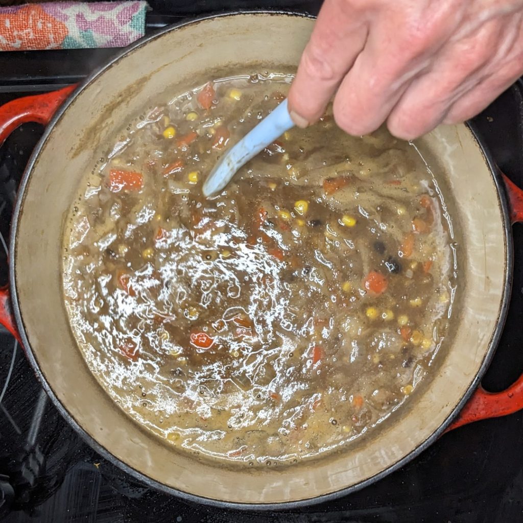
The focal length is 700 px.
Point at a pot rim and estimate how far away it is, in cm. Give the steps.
Pixel: (210, 500)
Edges: (16, 203), (466, 401)
Span in pixels = sqrt((466 - 16)^2 + (401 - 203)^2) = 492 px
Real span: about 27.1 cm
Distance = focal length * real span / span in pixels = 700 * 27.1 / 492 = 38.6 cm
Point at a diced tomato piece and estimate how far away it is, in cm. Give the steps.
Pixel: (125, 180)
Edges: (109, 179), (143, 181)
Span in pixels = sqrt((143 - 109)^2 + (181 - 179)^2) = 34 px
Real span: about 2.1 cm
Distance = focal length * real span / span in pixels = 700 * 2.1 / 34 = 43.2 cm
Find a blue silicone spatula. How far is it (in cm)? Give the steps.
Pixel: (247, 148)
Edges: (204, 191), (287, 110)
Span in pixels = sqrt((287 - 204)^2 + (191 - 110)^2) = 116 px
Real span: about 6.4 cm
Distance = focal length * real span / span in pixels = 700 * 6.4 / 116 = 38.6 cm
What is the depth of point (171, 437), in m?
0.431
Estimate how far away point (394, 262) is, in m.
0.427
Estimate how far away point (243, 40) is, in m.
0.415
